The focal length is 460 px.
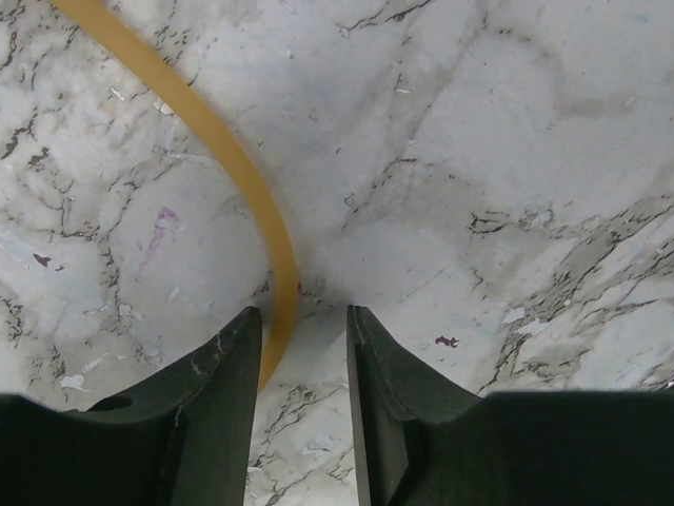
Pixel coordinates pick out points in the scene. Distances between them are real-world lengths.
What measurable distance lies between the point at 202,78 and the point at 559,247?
12.6 cm

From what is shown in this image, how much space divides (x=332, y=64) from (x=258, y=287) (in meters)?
0.070

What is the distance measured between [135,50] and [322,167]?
0.185 feet

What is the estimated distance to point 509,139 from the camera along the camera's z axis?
0.138m

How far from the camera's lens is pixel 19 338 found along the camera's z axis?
142mm

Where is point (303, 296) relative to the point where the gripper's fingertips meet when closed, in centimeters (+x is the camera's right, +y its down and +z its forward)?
(-0.1, -0.6, 0.2)

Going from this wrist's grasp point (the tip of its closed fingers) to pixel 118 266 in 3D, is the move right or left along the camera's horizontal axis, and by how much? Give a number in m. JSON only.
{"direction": "left", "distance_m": 0.056}

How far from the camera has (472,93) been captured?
130 millimetres

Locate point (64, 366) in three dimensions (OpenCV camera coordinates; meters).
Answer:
(-0.091, 0.038, 0.149)

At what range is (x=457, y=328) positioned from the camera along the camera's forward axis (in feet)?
0.546

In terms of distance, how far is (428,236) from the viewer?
0.148 meters

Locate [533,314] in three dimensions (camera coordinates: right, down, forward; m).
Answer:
(0.073, 0.023, 0.169)

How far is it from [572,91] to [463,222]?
0.049m

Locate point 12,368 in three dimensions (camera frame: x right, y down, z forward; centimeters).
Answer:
(-10.7, 3.8, 14.6)

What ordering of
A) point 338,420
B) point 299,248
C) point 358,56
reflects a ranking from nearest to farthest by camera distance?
point 358,56 < point 299,248 < point 338,420

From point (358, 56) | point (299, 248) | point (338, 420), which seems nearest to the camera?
point (358, 56)

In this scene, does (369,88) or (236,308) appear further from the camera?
(236,308)

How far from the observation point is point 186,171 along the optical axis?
12.7 centimetres

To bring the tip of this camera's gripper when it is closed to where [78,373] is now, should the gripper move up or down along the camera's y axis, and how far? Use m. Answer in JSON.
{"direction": "down", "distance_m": 0.020}

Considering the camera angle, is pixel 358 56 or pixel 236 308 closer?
pixel 358 56

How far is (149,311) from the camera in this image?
0.474ft

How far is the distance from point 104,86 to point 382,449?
0.108 m

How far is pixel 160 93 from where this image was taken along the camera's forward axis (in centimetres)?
11.7

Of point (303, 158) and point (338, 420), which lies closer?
point (303, 158)

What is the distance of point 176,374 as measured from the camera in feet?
0.289

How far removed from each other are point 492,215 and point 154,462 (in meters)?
0.124

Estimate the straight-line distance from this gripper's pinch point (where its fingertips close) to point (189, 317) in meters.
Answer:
0.038
